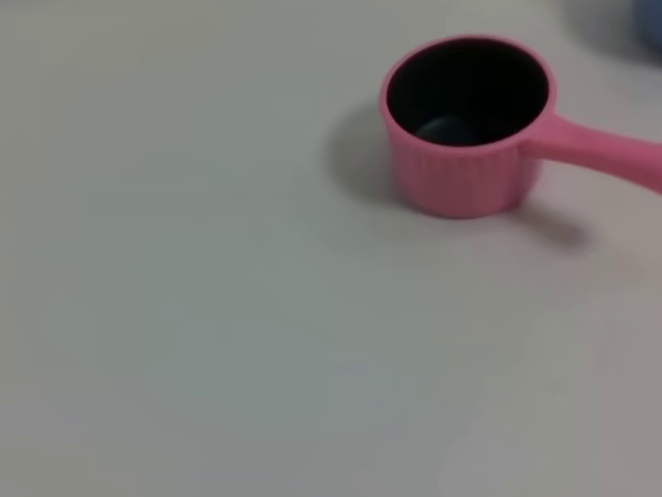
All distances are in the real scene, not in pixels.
- The spot at pixel 176,33 is how far from the spot at pixel 80,424? Round it.
- 0.30 metres.
- What is the direct line distance between the spot at pixel 116,90 and the spot at pixel 81,431? Round it.
- 0.25 metres.
- How much distance separates the camera from the spot at pixel 176,33? Round it.
- 0.63 metres.
- Which object lies further away from the lens, the spot at pixel 321,171 or the spot at pixel 81,431?
- The spot at pixel 321,171.
- What is the distance between the spot at pixel 321,171 and the spot at pixel 257,105, measured point to point? Round it.
- 0.08 metres.
- Where along the depth axis is the spot at pixel 257,105, counting from the camera? Round it.
- 0.57 metres.
- Range to the spot at pixel 156,313? Round it.
- 0.48 metres.
